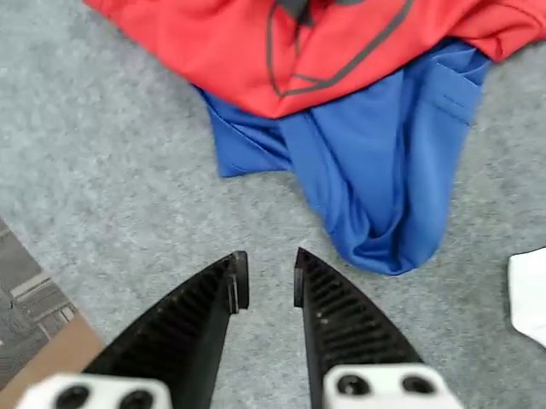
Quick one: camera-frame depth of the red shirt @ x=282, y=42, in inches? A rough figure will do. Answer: Depth: 8 inches.
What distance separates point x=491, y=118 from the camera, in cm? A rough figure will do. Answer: Its depth is about 22 centimetres.
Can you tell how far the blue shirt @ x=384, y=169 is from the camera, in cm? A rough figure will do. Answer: The depth is 21 centimetres.
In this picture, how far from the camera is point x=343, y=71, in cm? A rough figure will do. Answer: Its depth is about 20 centimetres.
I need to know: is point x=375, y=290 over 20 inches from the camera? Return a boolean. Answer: False
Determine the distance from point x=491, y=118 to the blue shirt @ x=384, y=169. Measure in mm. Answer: Around 68 millimetres, point to point.
